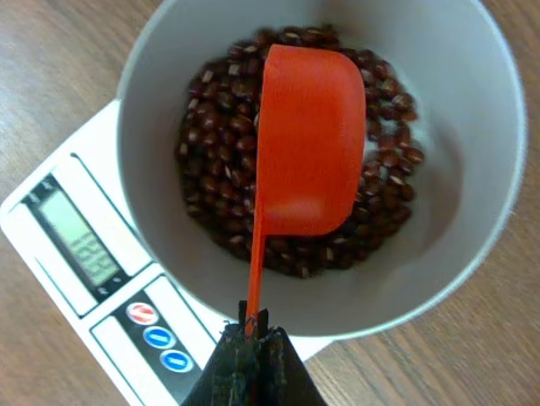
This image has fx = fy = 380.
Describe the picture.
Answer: A gripper holds a red scoop over a white bowl of dark reddish-brown beans, which sits on a digital scale on a wooden surface.
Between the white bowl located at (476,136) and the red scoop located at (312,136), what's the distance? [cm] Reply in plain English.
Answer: My estimate is 5.9 cm.
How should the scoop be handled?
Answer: Grip it firmly by its thin handle and keep it level so nothing spills.
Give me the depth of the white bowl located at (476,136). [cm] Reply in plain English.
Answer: Roughly 12.5 cm from the viewpoint.
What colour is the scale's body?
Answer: White
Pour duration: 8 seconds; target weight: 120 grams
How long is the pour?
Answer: 8 seconds
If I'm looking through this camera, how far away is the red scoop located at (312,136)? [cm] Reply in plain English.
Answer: I'd estimate 10.6 cm.
